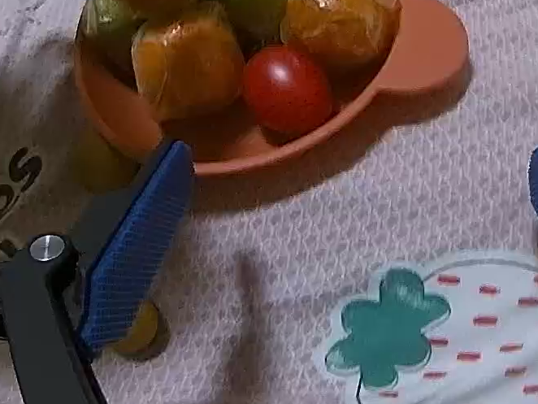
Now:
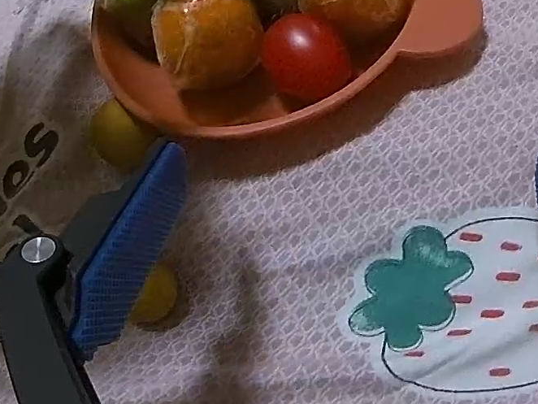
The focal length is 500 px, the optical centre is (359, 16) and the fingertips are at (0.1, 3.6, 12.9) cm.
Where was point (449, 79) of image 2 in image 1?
[432, 115]
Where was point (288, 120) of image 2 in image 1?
[266, 159]
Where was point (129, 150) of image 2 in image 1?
[110, 180]
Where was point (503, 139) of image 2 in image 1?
[485, 180]
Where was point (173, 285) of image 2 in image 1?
[153, 317]
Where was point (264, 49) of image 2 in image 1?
[244, 81]
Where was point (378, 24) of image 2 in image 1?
[359, 58]
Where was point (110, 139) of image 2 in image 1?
[92, 167]
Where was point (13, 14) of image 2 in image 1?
[0, 34]
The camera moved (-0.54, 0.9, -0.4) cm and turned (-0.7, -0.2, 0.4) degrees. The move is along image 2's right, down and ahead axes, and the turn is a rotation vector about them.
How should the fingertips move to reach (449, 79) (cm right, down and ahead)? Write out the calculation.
Same point in image 1: (432, 115)
Lens distortion: small
Without the rotation = (432, 115) rotated by (0.7, 0.2, -0.4) degrees = (434, 108)
Parallax in y = 108 − 79 = 29 px
Pixels from centre = 108 − 16 = 92 px
Depth = (focal length × move down − pixels from centre × move ahead) ÷ parallax = (500 × 0.9 − 92 × (-0.4)) ÷ 29 = (450 − (-36.8)) ÷ 29 = 486.8 ÷ 29 = 16.8 cm
Right of the camera = (x − centre x) × depth ÷ focal length = (449 − 359) × 16.8 ÷ 500 = 3.0 cm
Down from the camera = (y − centre y) × depth ÷ focal length = (79 − 16) × 16.8 ÷ 500 = 2.1 cm
From the fingertips = (right, down, depth) − fingertips = (3.0, 2.1, 16.8) − (0.1, 3.6, 12.9) = (2.9, -1.5, 3.9) cm
Would the fingertips close on that exact spot? no
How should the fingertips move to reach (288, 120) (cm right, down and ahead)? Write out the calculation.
Same point in image 1: (266, 159)
Lens distortion: too large to triangulate
Depth by eye ≈ 14.1 cm
Right of the camera = (x − centre x) × depth ÷ focal length = (288 − 359) × 14.1 ÷ 500 = -2.0 cm
Down from the camera = (y − centre y) × depth ÷ focal length = (120 − 16) × 14.1 ÷ 500 = 2.9 cm
From the fingertips = (right, down, depth) − fingertips = (-2.0, 2.9, 14.1) − (0.1, 3.6, 12.9) = (-2.1, -0.7, 1.2) cm
Would the fingertips close on that exact spot? maybe
